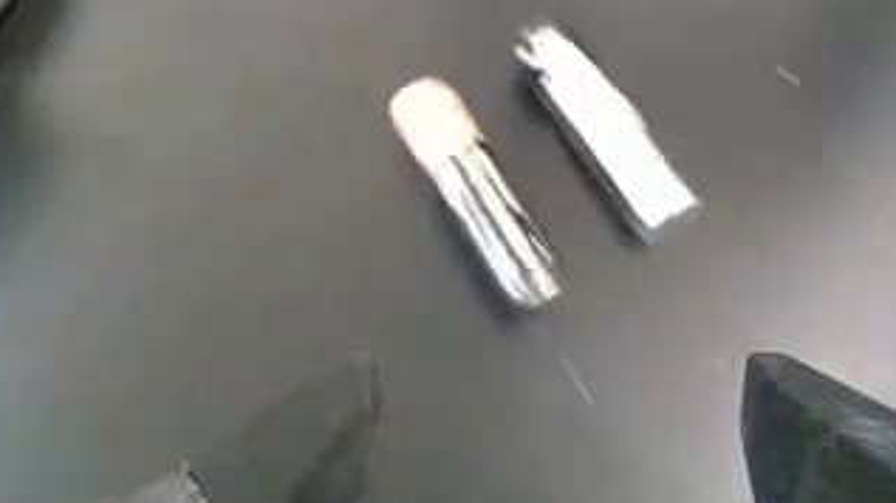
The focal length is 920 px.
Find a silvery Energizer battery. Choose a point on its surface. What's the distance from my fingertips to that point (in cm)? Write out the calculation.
Where the fingertips would meet: at (558, 402), depth ~ 10.9 cm
Silvery Energizer battery: at (594, 117), depth ~ 19.2 cm
Forward = object depth - fingertip depth = 19.2 - 10.9 = 8.3 cm
Right of the fingertips ~ 1.6 cm
Down from the fingertips ~ -4.5 cm
Total distance = sqrt(forward**2 + right**2 + down**2) = sqrt(8.3**2 + 1.6**2 + (-4.5)**2) = 9.6 cm
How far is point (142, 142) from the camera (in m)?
0.199
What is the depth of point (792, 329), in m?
0.180
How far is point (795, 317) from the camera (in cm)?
18.1
